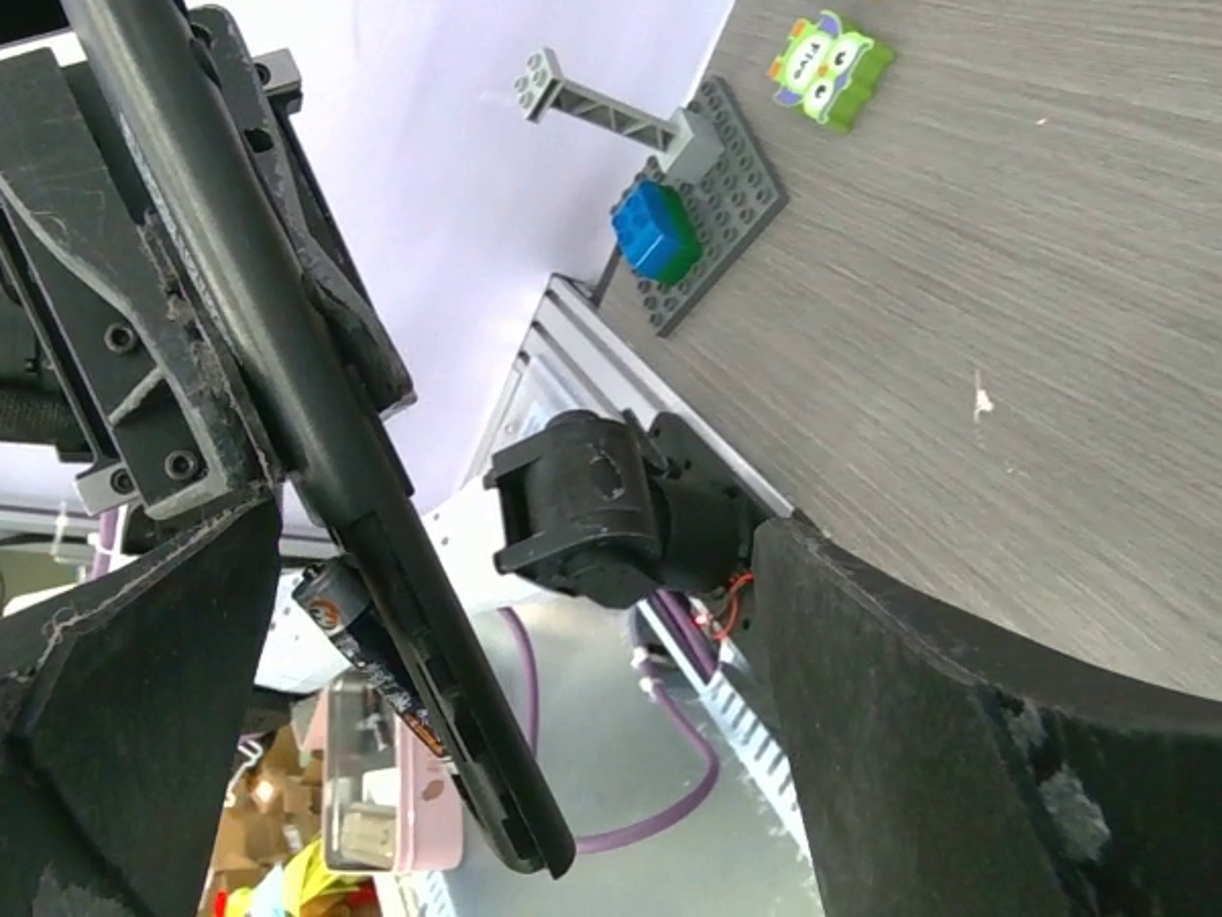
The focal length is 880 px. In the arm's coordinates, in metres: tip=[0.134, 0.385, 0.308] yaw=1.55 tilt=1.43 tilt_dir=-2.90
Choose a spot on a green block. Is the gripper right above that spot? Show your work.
Green block: at (827, 70)
Spot straight below the gripper: (512, 530)
Error right in the picture ≈ -0.112 m (measured parallel to the ground, though from here the point appears right of the landing spot)
Error up in the picture ≈ 0.327 m
Picture right, in the arm's axes = (cos(yaw), sin(yaw)) = (cos(1.55), sin(1.55)) = (0.021, 1.000)
Picture up, in the arm's axes = (-sin(yaw), cos(yaw)) = (-1.000, 0.021)
Move = error right × picture right + error up × picture up = -0.112 × (0.021, 1.000) + 0.327 × (-1.000, 0.021) = (-0.329, -0.105) m
Goal = tip + move = (0.134, 0.385) + (-0.329, -0.105) = (-0.195, 0.280) m
Distance to move = √((-0.329)² + (-0.105)²) = 0.345 m
Lined up (within 0.02 m)? 0.345 ≥ 0.02, so no
